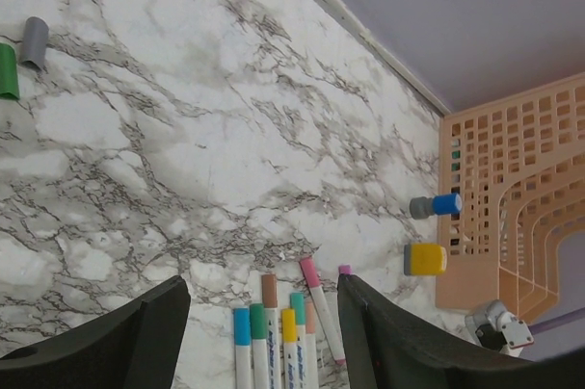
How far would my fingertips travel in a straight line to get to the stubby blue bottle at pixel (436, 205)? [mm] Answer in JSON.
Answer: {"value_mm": 434}
